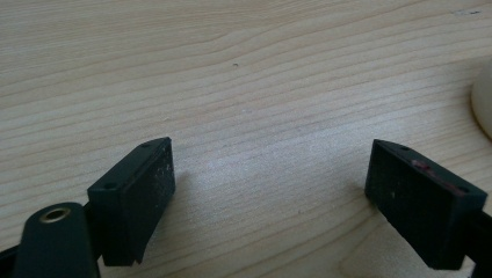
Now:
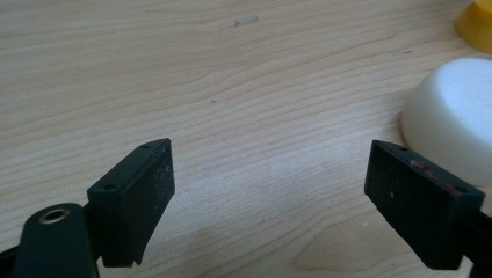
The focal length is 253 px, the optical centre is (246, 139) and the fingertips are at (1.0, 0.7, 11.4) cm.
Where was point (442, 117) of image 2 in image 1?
out of view
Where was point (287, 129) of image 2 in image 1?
[326, 100]
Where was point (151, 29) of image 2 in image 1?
out of view
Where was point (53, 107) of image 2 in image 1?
[44, 65]
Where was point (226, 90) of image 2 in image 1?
[251, 52]
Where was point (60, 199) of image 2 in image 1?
[50, 176]
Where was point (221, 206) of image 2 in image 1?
[246, 193]
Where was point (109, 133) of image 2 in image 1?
[110, 99]
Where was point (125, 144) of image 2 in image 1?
[129, 112]
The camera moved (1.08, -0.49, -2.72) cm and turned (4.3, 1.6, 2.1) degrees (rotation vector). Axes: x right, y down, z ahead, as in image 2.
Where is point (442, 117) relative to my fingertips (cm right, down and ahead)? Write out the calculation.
Same point in image 1: out of view, so can't triangulate
Estimated depth ~ 11.8 cm
Right of the camera ~ 9.3 cm
Down from the camera ~ -1.0 cm
Offset = (right, down, depth) - fingertips = (9.3, -1.0, 11.8) - (1.0, 0.7, 11.4) = (8.3, -1.7, 0.4) cm
Between the fingers? no
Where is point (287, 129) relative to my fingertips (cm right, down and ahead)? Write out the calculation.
Same point in image 1: (326, 100)
Lens distortion: small
Without the rotation = (326, 100) rotated by (-4.3, -1.6, -2.1) degrees = (317, 117)
Parallax in x = 317 - 287 = 30 px
Pixels from centre = 317 - 246 = 71 px
Depth = (focal length * move right - pixels from centre * move ahead) / parallax = (253 * 1.08 - 71 * (-2.72)) / 30 = (273.24 - (-193.12)) / 30 = 466.36 / 30 = 15.5 cm
Right of the camera = (x - centre x) * depth / focal length = (287 - 246) * 15.5 / 253 = 2.5 cm
Down from the camera = (y - centre y) * depth / focal length = (129 - 139) * 15.5 / 253 = -0.6 cm
Offset = (right, down, depth) - fingertips = (2.5, -0.6, 15.5) - (1.0, 0.7, 11.4) = (1.5, -1.3, 4.1) cm
Between the fingers? no
